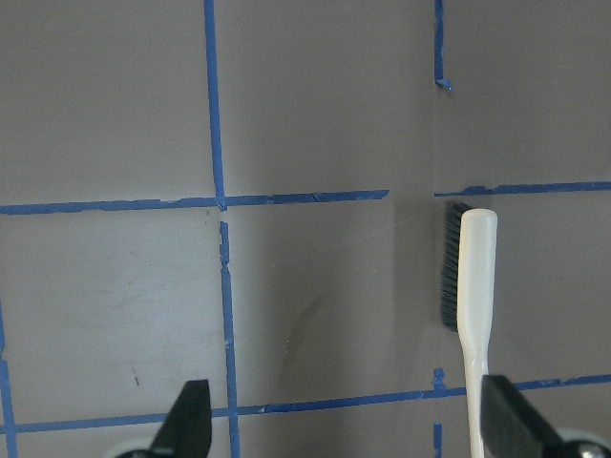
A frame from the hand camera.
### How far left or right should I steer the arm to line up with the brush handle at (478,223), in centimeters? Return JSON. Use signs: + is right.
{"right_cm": 16.1}

